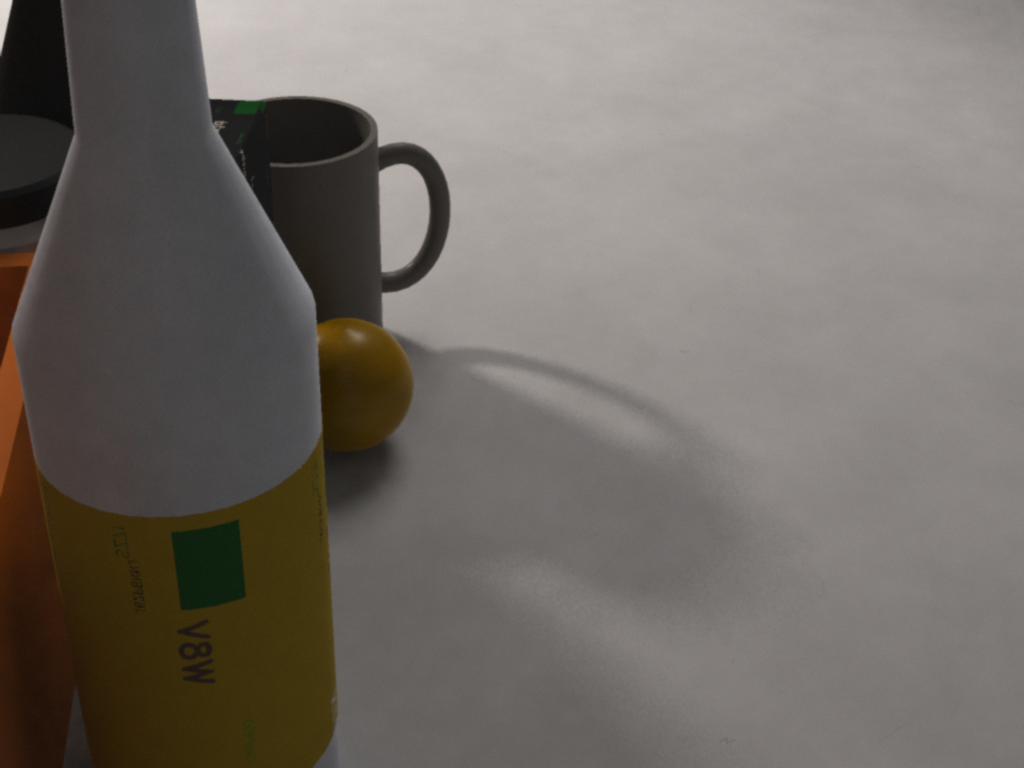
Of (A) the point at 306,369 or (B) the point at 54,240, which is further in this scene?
(A) the point at 306,369

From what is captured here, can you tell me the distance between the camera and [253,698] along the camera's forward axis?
1.376ft

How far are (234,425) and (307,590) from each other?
0.069 meters

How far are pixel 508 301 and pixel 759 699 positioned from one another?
0.935 ft

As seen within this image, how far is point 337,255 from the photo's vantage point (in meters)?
0.659

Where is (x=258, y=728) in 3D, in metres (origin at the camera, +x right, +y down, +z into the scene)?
(-0.071, 0.097, 0.426)

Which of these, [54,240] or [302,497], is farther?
[302,497]

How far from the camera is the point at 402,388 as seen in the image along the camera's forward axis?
0.630 m

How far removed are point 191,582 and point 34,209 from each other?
8.50 inches

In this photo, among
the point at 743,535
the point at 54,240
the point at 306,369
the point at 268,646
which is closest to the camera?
the point at 54,240

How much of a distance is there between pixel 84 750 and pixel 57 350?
20.2 centimetres

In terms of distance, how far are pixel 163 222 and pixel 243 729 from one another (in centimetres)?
15.3

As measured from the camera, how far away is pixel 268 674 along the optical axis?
418 mm

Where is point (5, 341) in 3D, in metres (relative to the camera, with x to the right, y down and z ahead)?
(-0.185, -0.016, 0.554)

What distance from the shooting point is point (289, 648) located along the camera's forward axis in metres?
0.420

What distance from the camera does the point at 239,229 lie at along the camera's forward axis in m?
0.363

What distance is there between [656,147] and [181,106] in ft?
1.959

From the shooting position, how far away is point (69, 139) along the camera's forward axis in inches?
22.73

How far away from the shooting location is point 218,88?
0.971m

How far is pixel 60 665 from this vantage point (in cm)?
50.8

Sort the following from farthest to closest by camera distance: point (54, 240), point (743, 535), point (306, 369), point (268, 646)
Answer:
point (743, 535)
point (268, 646)
point (306, 369)
point (54, 240)

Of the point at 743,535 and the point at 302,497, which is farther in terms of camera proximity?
the point at 743,535

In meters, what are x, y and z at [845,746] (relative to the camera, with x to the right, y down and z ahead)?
(0.114, 0.124, 0.519)
